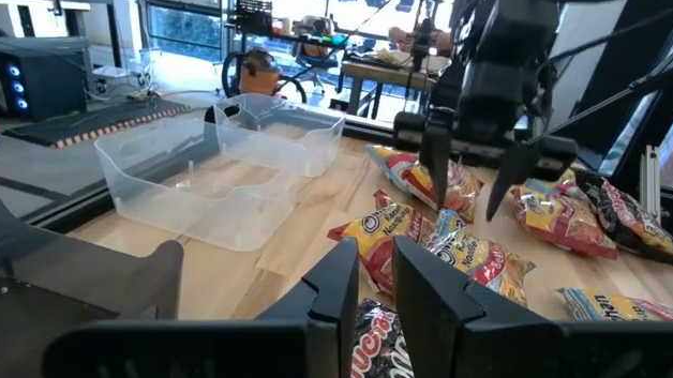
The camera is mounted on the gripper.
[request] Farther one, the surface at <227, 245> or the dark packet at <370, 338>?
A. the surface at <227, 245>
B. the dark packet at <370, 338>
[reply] A
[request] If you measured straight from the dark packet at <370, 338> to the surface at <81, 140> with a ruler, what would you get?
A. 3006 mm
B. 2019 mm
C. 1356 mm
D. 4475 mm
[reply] A
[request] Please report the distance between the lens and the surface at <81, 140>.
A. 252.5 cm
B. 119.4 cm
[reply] A
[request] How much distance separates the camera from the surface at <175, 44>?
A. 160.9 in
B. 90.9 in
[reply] A
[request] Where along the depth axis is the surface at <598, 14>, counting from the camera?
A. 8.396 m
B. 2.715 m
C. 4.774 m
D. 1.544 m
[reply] B
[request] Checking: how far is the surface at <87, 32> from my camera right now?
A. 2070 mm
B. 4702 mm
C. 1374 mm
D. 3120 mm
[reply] D
